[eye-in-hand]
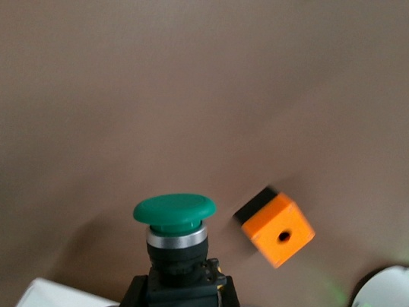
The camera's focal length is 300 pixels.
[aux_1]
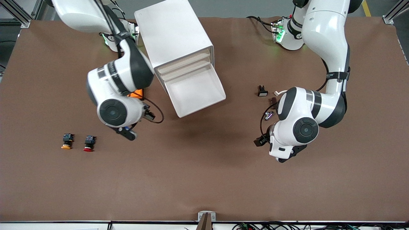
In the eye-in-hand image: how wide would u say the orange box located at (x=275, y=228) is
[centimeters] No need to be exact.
8
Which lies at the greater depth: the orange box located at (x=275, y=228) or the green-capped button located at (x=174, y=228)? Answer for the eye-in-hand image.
orange box
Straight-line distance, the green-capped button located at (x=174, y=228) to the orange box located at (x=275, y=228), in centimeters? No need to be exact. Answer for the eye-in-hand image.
29
